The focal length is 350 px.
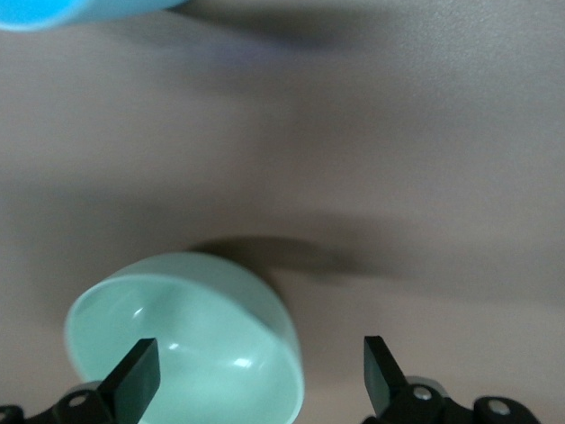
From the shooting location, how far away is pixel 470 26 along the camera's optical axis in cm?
13.9

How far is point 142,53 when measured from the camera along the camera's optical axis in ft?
0.547

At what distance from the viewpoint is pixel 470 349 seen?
215 millimetres

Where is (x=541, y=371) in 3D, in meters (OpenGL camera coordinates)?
(0.161, -0.099, -0.213)

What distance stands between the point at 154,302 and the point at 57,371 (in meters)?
0.162

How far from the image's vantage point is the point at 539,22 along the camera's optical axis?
135 mm

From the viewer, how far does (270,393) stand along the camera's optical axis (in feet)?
0.717

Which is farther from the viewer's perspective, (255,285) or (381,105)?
(255,285)

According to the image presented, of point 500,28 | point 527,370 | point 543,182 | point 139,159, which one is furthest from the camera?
point 527,370

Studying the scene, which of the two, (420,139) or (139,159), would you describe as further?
(139,159)

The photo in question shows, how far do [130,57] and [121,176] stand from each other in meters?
0.066

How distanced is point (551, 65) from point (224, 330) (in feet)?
0.721

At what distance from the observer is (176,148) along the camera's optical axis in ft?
0.612

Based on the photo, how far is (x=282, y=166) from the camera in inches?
7.13

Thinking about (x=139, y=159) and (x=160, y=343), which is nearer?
(x=139, y=159)

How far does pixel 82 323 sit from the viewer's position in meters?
0.204

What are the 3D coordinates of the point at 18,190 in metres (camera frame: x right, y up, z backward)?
(-0.166, 0.014, -0.218)

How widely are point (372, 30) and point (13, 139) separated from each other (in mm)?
204

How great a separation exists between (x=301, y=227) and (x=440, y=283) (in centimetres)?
8.5

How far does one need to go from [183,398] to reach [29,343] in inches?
6.06

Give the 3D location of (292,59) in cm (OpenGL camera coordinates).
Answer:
(0.5, 6.9, -15.7)

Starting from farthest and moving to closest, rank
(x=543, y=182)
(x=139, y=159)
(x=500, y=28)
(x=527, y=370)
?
1. (x=527, y=370)
2. (x=139, y=159)
3. (x=543, y=182)
4. (x=500, y=28)

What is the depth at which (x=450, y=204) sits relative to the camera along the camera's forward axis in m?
0.175
